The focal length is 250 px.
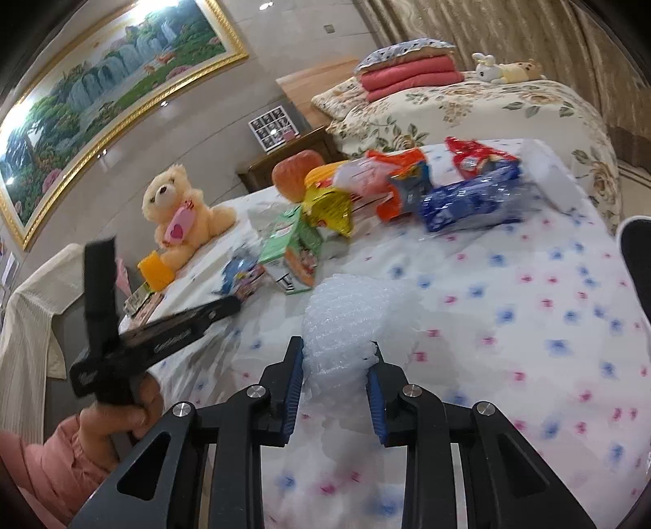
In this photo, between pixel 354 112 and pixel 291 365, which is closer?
pixel 291 365

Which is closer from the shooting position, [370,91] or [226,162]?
[370,91]

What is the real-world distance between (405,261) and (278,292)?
0.125 m

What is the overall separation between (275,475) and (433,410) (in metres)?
0.110

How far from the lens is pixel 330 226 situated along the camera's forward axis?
0.247 m

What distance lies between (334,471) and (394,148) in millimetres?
1235

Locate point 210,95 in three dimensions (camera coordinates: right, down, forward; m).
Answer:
(-0.776, -1.191, 1.149)

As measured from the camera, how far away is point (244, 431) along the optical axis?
5.8cm

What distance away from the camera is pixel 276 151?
122.2cm

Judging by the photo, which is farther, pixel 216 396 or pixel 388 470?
pixel 216 396

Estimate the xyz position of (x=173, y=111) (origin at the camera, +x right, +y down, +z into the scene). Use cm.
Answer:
(-98.8, -105.5, 107.3)

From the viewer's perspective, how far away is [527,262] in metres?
0.142

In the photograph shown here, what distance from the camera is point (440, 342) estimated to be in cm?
13.6

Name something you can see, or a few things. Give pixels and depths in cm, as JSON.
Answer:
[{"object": "bench", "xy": [529, 325], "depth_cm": 11.3}, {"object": "foam netting", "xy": [346, 321], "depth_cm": 11.0}]

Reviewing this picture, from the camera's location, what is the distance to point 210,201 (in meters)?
1.448

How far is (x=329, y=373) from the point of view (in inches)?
3.96

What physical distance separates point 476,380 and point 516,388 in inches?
0.96

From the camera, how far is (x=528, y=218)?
0.160 metres
